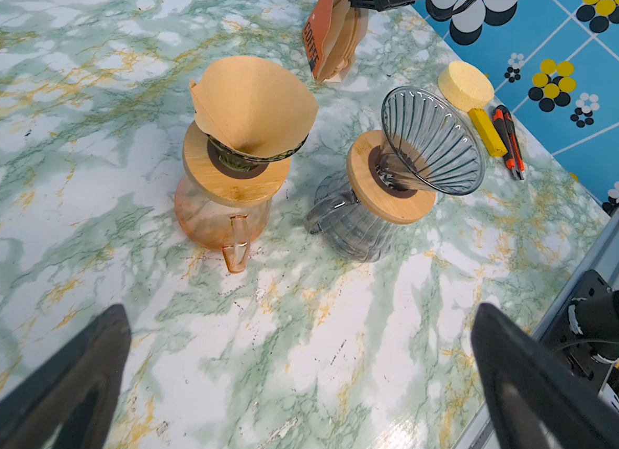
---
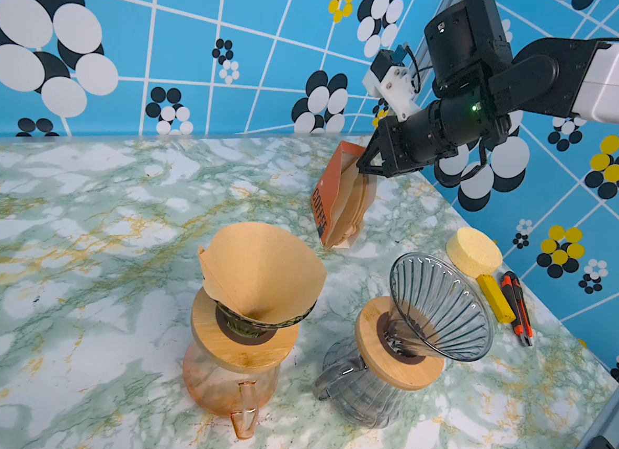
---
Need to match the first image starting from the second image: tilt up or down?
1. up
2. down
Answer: 2. down
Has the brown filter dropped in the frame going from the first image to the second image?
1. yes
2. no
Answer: 1. yes
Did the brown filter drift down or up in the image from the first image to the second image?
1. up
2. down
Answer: 2. down
